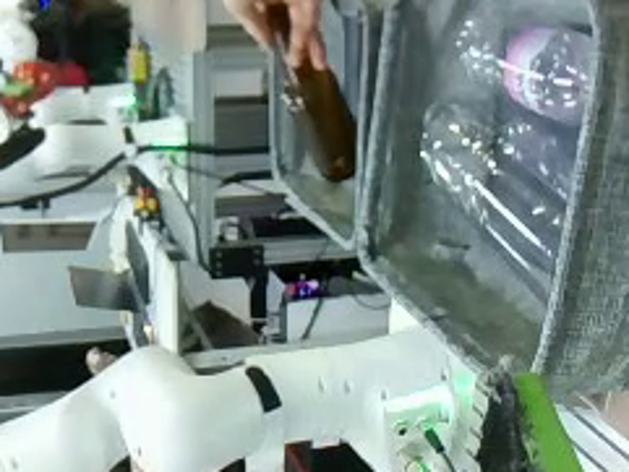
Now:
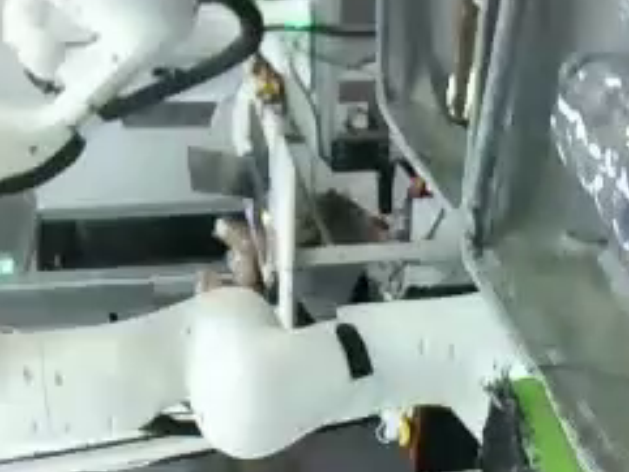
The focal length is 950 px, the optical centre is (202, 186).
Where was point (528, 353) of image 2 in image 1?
[420, 311]
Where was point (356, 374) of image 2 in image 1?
[267, 408]
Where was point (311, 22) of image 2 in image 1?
[187, 141]
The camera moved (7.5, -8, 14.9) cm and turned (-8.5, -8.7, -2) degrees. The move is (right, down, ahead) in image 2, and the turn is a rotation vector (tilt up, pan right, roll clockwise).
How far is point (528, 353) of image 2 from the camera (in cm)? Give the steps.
In image 1: (420, 311)
Lens distortion: too large to triangulate
Depth by eye: about 43.5 cm
